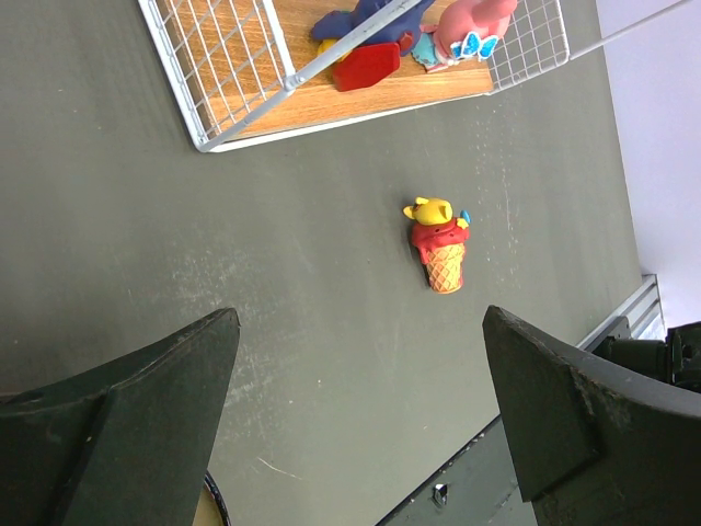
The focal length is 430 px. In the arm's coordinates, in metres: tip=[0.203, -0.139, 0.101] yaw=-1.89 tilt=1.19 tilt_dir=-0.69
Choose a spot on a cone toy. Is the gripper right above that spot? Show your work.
Cone toy: at (438, 247)
Spot straight below the gripper: (239, 324)
Error right in the picture ≈ 0.132 m
Error up in the picture ≈ 0.055 m
Picture right, in the arm's axes = (cos(yaw), sin(yaw)) = (cos(-1.89), sin(-1.89)) = (-0.314, -0.949)
Picture up, in the arm's axes = (-sin(yaw), cos(yaw)) = (0.949, -0.314)
Move = error right × picture right + error up × picture up = 0.132 × (-0.314, -0.949) + 0.055 × (0.949, -0.314) = (0.011, -0.143) m
Goal = tip + move = (0.203, -0.139) + (0.011, -0.143) = (0.214, -0.282) m
Distance to move = √(0.011² + (-0.143)²) = 0.143 m
Lined up (within 0.02 m)? 0.143 ≥ 0.02, so no
